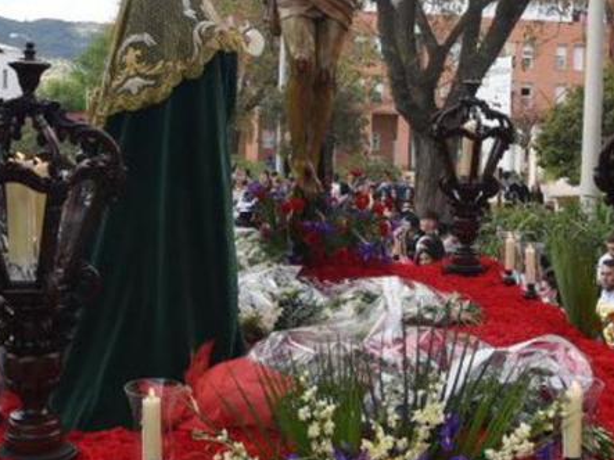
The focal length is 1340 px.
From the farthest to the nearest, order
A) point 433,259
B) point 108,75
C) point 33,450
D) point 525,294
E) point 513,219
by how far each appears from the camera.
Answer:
point 513,219, point 433,259, point 525,294, point 108,75, point 33,450

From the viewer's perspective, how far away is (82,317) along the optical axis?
17.6 feet

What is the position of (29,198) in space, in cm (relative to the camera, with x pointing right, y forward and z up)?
(-89, 428, 10)

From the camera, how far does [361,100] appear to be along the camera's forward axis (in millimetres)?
55790

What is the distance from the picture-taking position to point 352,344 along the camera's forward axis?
210 inches

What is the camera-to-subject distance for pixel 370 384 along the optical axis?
4486 mm

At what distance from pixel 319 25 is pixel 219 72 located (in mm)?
2023

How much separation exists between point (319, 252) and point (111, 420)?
3.23 m

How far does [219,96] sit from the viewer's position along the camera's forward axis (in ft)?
18.5

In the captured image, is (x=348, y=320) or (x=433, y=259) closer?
(x=348, y=320)

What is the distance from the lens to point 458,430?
4.38m

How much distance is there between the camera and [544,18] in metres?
26.6

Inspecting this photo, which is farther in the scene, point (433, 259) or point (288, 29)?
point (433, 259)

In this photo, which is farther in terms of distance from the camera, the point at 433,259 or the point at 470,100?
the point at 433,259

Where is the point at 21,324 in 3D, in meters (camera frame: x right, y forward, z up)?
(-0.89, 4.18, -0.30)

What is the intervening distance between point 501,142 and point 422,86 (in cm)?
1236

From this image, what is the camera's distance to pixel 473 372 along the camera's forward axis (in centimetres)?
469

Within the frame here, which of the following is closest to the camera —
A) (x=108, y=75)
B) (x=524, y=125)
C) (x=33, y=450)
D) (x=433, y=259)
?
(x=33, y=450)

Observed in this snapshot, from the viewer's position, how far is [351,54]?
1708 inches

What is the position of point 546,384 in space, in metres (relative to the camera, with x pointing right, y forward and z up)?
(0.86, 4.80, -0.55)

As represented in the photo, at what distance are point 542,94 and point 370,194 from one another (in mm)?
68044

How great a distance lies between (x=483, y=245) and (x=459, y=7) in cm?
1092

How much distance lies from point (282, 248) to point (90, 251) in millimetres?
3133
